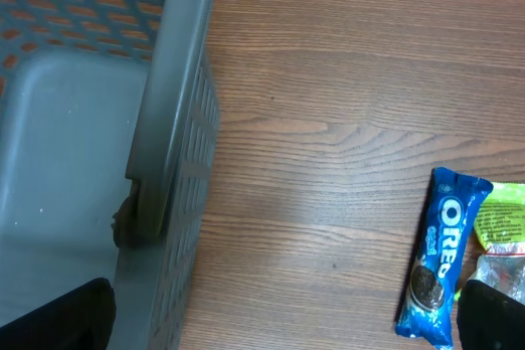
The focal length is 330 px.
(1) how far do the fingers have to go forward to get to the Oreo pack near (460,190)
Solution: Approximately 253 mm.
(2) Please say distance from gripper finger tip until the basket near (90,106).
Solution: Approximately 385 mm.
(3) So is the Oreo pack near (460,190) left of the fingers, or right of them?
Solution: Right.
